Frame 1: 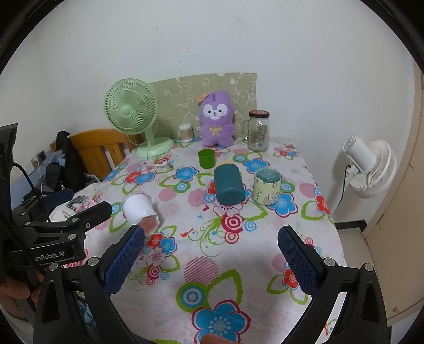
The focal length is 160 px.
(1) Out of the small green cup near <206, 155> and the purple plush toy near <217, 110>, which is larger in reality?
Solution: The purple plush toy.
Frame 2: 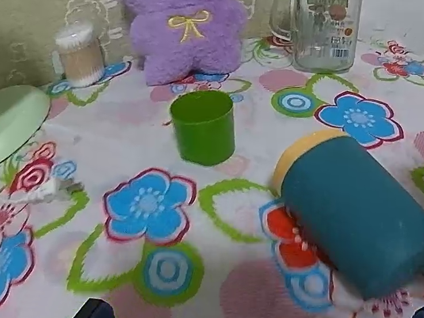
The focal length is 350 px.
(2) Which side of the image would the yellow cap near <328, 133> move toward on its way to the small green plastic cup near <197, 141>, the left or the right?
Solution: Left.
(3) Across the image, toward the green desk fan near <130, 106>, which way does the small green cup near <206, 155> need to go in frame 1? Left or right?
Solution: Left.
